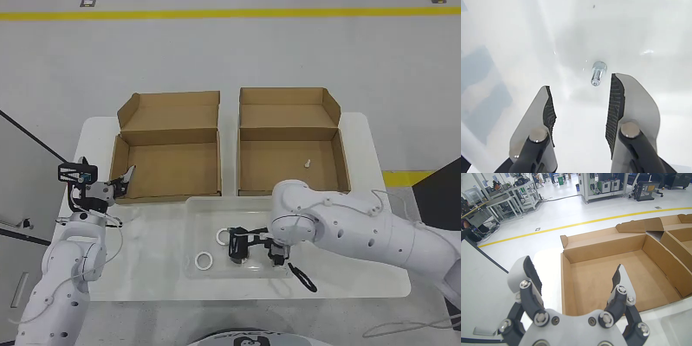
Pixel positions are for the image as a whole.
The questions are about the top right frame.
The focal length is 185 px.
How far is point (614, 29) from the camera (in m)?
0.136
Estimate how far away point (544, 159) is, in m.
0.082
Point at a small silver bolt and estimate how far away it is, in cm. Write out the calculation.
Position in the image: (599, 73)
Edge pixels: (593, 86), (601, 61)
Size in the image = √((601 - 593)² + (86 - 61)²) = 26 px
True size ≈ 2.2 cm
Depth = focal length × true size / size in the image = 185 × 2.2 / 26 = 15.7 cm
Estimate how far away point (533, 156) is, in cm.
7.8
